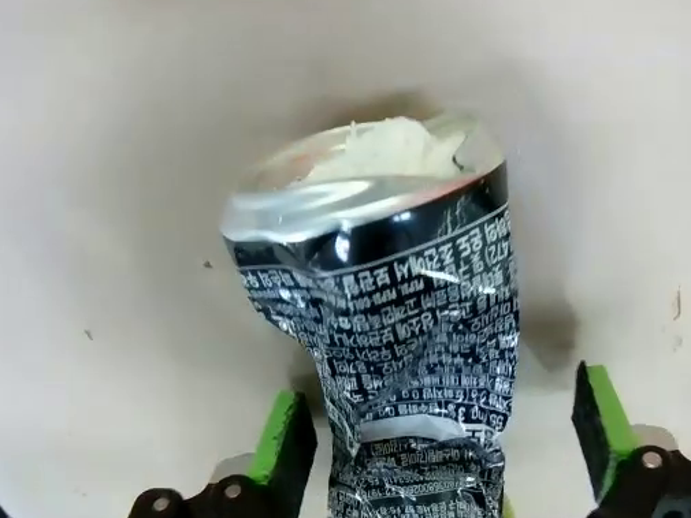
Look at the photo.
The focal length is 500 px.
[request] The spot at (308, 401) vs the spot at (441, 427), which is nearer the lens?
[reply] spot at (441, 427)
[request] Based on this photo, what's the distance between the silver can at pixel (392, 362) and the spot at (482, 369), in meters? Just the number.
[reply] 0.019
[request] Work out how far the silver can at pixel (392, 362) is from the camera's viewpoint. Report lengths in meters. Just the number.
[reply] 0.092
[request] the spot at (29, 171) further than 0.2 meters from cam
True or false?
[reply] false
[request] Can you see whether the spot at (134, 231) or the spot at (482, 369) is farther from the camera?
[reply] spot at (134, 231)
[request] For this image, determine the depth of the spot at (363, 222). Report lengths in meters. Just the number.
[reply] 0.078
